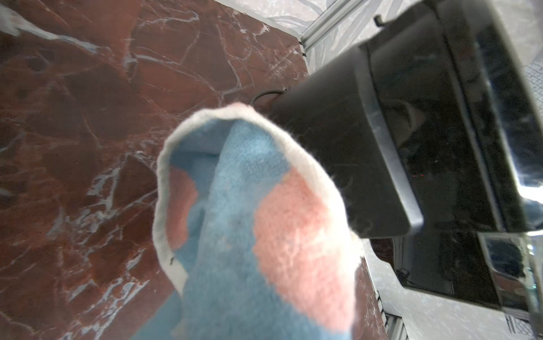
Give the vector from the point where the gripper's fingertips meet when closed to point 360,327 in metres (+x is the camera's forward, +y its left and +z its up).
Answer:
(0.276, -0.177, -0.239)

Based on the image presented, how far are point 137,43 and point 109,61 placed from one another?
40mm

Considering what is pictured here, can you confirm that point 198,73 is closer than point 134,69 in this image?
No

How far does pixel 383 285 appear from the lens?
0.515 m

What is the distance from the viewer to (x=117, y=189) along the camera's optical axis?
17.1 centimetres

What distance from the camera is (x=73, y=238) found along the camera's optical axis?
147 millimetres

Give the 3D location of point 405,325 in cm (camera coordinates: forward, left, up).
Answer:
(49.8, -35.6, -38.5)

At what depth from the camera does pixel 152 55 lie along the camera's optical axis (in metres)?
0.217

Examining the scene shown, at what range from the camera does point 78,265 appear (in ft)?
0.478

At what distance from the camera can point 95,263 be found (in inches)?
5.98

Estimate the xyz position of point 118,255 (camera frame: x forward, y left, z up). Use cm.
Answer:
(16.2, 13.0, -6.9)

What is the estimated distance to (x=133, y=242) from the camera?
170mm

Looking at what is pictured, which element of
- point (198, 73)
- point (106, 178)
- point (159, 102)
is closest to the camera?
point (106, 178)

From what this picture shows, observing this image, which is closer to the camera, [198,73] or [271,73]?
[198,73]

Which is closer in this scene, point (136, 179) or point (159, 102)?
point (136, 179)

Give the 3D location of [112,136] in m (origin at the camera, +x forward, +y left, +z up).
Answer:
(0.177, 0.147, 0.029)

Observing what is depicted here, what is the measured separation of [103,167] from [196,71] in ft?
0.504

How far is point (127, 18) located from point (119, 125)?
0.118 m

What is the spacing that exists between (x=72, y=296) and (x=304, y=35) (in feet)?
1.975

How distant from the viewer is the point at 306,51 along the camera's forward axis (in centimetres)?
52.6

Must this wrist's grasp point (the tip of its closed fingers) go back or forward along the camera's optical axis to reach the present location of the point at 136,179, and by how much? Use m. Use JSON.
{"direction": "forward", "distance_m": 0.087}

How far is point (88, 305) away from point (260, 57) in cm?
37.1

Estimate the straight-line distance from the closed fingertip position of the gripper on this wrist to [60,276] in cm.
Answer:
16.1

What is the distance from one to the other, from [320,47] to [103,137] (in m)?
0.527

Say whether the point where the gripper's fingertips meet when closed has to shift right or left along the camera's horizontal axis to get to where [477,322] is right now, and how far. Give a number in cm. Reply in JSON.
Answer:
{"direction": "right", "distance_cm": 43.3}

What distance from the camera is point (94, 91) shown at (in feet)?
0.574

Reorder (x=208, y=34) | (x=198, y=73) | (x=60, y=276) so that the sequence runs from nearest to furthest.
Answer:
(x=60, y=276)
(x=198, y=73)
(x=208, y=34)
